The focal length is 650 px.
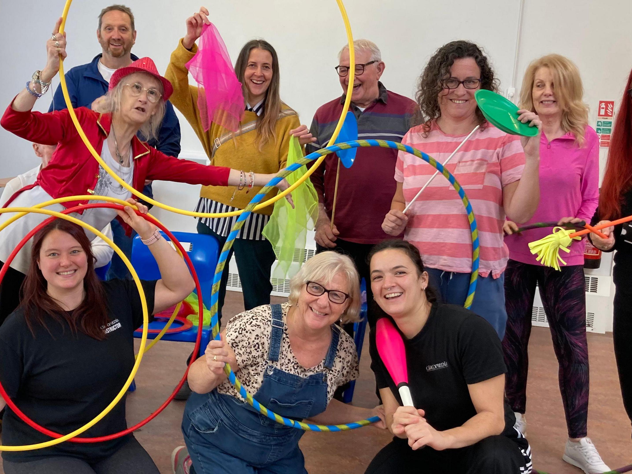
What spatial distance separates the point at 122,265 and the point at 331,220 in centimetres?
123

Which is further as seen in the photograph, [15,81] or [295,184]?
[15,81]

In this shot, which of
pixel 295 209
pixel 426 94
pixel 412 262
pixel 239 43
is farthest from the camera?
pixel 239 43

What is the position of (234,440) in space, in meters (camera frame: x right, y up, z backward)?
(-0.31, -0.79, -2.50)

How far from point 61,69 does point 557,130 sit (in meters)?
2.25

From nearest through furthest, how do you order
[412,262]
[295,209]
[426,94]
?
[412,262]
[426,94]
[295,209]

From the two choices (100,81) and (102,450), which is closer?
(102,450)

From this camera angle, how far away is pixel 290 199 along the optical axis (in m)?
3.20

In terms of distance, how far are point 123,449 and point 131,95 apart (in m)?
1.39

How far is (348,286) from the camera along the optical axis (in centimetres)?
236

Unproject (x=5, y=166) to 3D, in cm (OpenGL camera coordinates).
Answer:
(-316, 71, -670)

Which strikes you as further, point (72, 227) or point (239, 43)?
point (239, 43)

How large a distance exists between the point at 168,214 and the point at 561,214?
13.2 ft

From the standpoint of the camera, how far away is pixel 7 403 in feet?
7.15

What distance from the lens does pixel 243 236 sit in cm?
344

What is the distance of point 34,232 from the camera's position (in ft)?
7.58

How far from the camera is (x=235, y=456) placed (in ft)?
8.29

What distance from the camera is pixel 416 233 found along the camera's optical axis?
8.76 feet

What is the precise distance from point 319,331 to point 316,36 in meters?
3.93

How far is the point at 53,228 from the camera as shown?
7.82 ft

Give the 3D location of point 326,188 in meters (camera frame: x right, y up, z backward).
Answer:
(0.06, 0.26, -3.47)

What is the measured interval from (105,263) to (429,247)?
1589 millimetres

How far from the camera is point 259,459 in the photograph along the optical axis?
8.31 ft
